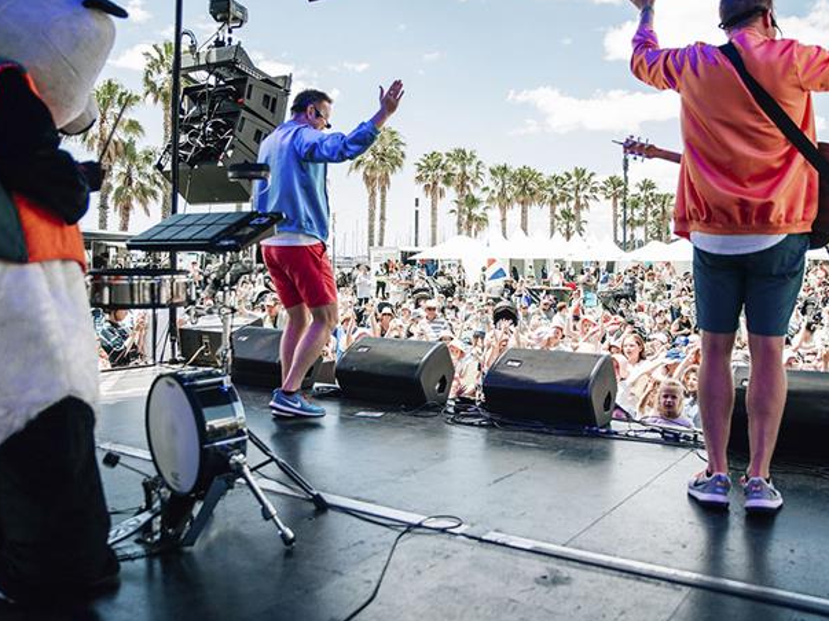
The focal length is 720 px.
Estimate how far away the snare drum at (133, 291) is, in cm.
244.9
